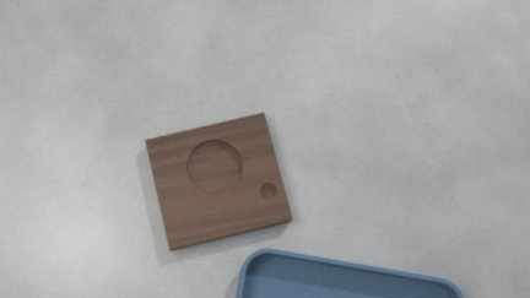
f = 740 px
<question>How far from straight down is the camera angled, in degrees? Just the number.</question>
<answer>13</answer>
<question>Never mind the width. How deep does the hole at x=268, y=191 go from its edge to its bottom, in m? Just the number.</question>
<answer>0.004</answer>
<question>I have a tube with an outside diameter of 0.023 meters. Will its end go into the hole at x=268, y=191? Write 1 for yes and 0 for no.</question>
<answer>0</answer>
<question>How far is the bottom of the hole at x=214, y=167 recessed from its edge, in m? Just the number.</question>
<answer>0.005</answer>
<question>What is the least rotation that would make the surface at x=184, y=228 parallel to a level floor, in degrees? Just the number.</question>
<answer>0</answer>
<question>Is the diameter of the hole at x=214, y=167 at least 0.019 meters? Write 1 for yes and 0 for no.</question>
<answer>1</answer>
